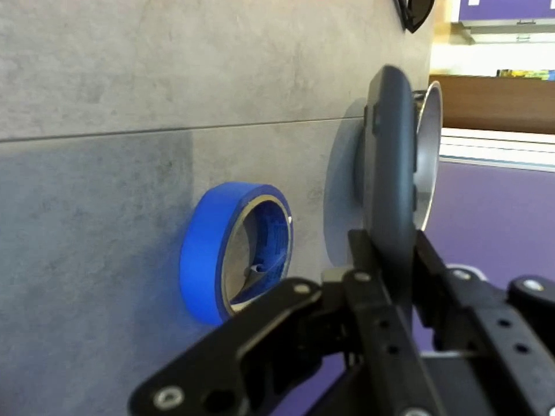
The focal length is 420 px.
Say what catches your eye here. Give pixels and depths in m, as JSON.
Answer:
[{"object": "blue tape", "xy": [208, 252], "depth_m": 0.234}]

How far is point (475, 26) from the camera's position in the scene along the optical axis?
4.37 m

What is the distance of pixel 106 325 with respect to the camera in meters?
0.20

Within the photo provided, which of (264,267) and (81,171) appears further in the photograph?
(264,267)

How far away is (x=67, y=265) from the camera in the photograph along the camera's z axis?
181 mm

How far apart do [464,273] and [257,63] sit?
0.20 m

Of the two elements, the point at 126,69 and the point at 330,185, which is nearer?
the point at 126,69

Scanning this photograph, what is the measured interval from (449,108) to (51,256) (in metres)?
2.98

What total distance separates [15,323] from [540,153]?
105.66 inches

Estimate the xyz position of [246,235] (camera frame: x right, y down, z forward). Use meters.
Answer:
(-0.021, 0.019, 0.295)

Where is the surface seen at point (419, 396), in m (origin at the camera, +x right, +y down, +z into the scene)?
(0.024, 0.032, 0.071)

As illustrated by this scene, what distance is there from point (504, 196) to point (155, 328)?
1.16 meters

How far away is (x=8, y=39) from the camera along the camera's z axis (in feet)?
0.48

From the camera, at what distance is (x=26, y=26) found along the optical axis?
15.2cm

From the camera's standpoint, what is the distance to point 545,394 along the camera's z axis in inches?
2.73

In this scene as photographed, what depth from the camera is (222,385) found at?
0.09 meters

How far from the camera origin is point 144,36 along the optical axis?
19.7cm

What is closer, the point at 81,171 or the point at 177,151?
the point at 81,171
